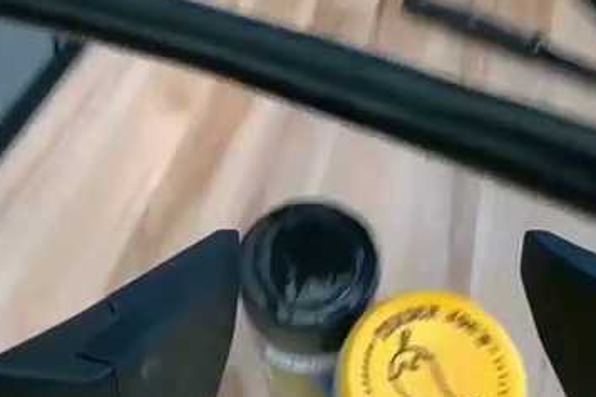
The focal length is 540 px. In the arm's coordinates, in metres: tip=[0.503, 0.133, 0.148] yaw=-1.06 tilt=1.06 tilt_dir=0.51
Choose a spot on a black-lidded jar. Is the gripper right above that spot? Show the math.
Black-lidded jar: pixel (310, 258)
Going straight down, the gripper lands at: (370, 341)
Error right in the image ≈ -0.017 m
Error up in the image ≈ 0.025 m
Image right, in the arm's axes = (cos(yaw), sin(yaw)) = (cos(-1.06), sin(-1.06)) = (0.489, -0.872)
Image up, in the arm's axes = (-sin(yaw), cos(yaw)) = (0.872, 0.489)
Move = error right × image right + error up × image up = -0.017 × (0.489, -0.872) + 0.025 × (0.872, 0.489) = (0.013, 0.027) m
Target = tip + move = (0.503, 0.133) + (0.013, 0.027) = (0.516, 0.160) m
Length of the move = √(0.013² + 0.027²) = 0.030 m
Lined up (within 0.02 m)? 0.030 ≥ 0.02, so no
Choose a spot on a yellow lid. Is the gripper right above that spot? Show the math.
Yellow lid: pixel (432, 394)
Going straight down, the gripper lands at: (370, 341)
Error right in the image ≈ 0.015 m
Error up in the image ≈ -0.013 m
Image right, in the arm's axes = (cos(yaw), sin(yaw)) = (cos(-1.06), sin(-1.06)) = (0.489, -0.872)
Image up, in the arm's axes = (-sin(yaw), cos(yaw)) = (0.872, 0.489)
Move = error right × image right + error up × image up = 0.015 × (0.489, -0.872) + (-0.013) × (0.872, 0.489) = (-0.004, -0.019) m
Target = tip + move = (0.503, 0.133) + (-0.004, -0.019) = (0.499, 0.114) m
Length of the move = √((-0.004)² + (-0.019)²) = 0.019 m
Lined up (within 0.02 m)? 0.019 < 0.02, so yes
